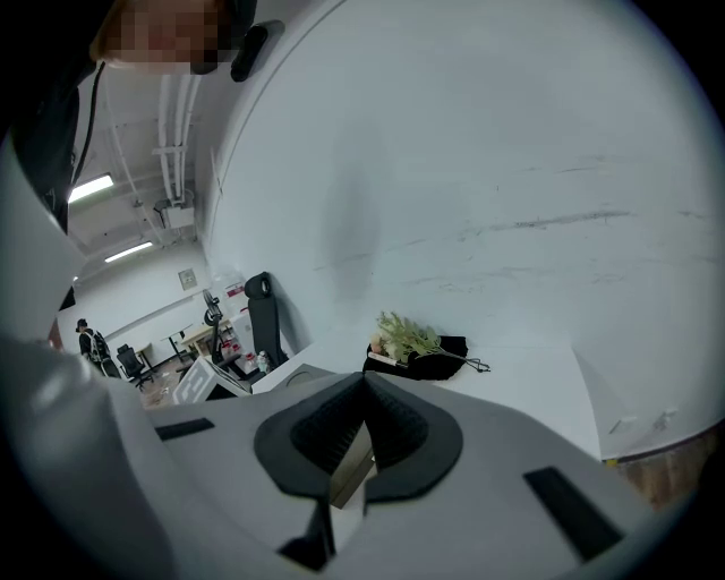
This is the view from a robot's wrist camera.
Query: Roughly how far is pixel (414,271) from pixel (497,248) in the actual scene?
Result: Straight line: 0.221 metres.
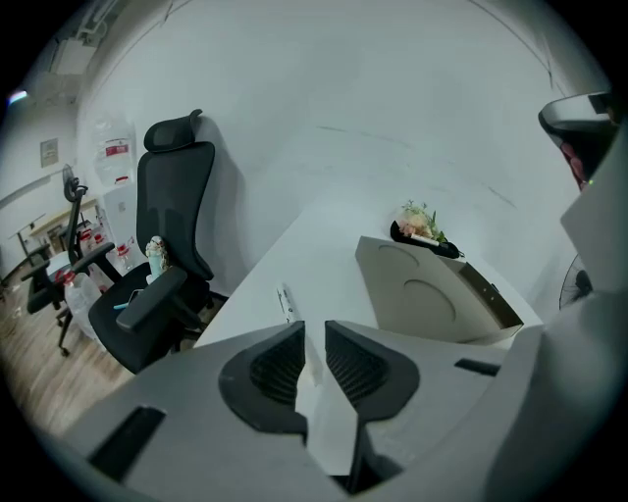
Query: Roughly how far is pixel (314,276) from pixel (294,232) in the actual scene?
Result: Straight line: 0.173 metres.
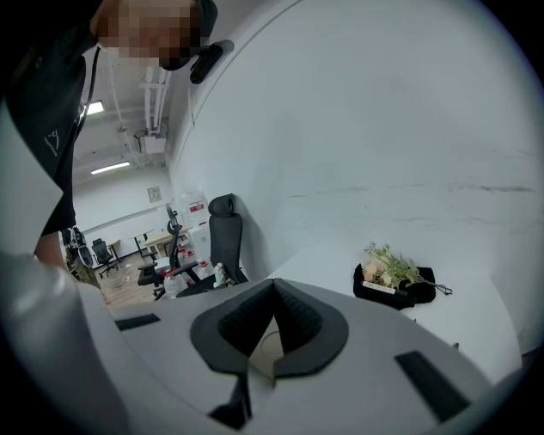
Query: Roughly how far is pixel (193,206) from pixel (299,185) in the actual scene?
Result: Straight line: 1.349 metres.
